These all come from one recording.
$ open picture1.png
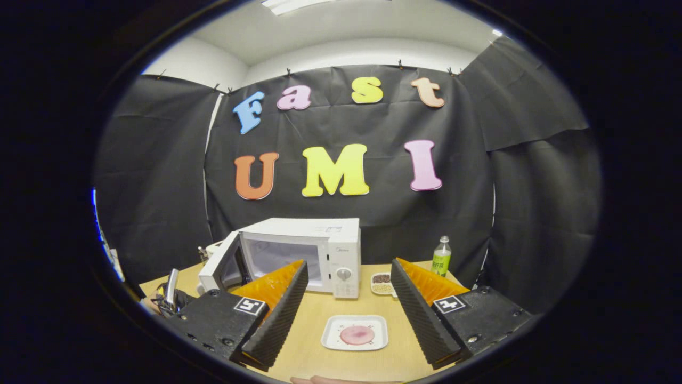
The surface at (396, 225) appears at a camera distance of 830 millimetres.
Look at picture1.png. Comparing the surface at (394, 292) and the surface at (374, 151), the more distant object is the surface at (374, 151).
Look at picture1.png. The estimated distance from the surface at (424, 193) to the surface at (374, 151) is 355 millimetres.
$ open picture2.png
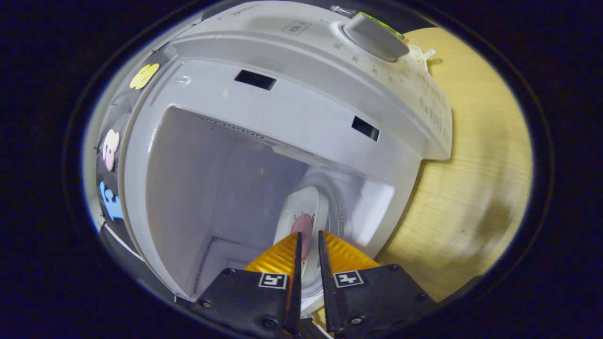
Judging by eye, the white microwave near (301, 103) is 74 millimetres from the camera.
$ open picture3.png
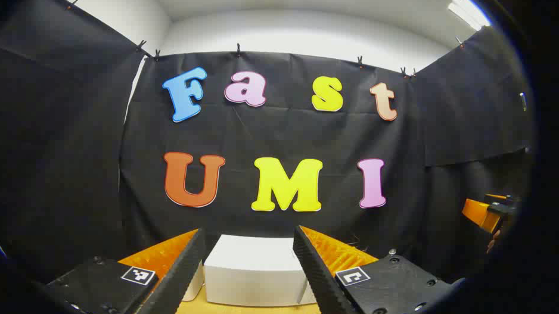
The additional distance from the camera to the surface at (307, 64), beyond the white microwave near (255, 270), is 537 millimetres.
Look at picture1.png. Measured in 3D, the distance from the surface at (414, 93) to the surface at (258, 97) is 1021 millimetres.
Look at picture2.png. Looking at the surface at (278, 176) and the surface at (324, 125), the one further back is the surface at (278, 176).
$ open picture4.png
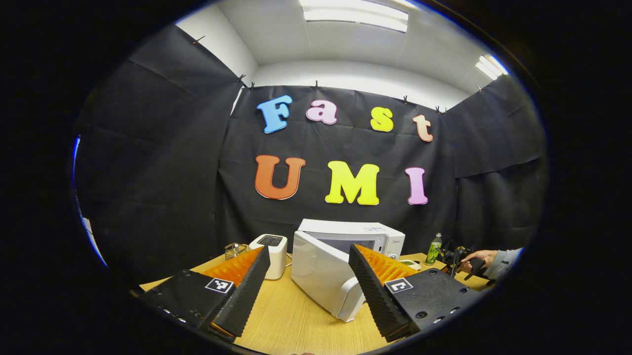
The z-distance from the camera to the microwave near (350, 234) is 483 millimetres.
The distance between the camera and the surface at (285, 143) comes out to 964 millimetres.
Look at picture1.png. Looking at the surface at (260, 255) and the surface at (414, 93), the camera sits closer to the surface at (260, 255).
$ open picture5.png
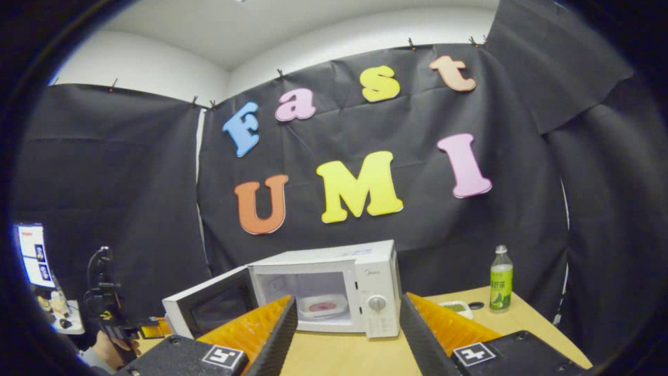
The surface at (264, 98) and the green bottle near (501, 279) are 1416 millimetres apart.
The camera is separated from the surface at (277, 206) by 1021 millimetres.
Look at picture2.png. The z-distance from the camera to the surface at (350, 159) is 90 millimetres.
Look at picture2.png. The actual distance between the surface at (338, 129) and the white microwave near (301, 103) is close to 27 millimetres.
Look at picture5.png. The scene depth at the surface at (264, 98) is 1171 millimetres.
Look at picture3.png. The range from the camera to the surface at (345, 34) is 1122 millimetres.
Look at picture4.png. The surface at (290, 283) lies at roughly 450 millimetres from the camera.
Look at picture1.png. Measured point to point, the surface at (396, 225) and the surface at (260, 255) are 652 millimetres apart.
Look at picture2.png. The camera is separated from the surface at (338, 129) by 83 millimetres.
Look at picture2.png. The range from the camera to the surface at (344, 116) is 82 millimetres.
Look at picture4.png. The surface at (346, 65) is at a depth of 1300 millimetres.
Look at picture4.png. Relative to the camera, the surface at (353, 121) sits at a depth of 986 millimetres.
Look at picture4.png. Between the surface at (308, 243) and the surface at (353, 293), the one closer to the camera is the surface at (353, 293).
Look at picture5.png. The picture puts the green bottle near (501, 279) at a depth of 394 millimetres.
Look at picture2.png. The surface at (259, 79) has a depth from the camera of 65 millimetres.
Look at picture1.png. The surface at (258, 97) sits 870 millimetres from the camera.
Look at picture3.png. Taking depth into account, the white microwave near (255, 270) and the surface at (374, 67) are 1353 millimetres apart.
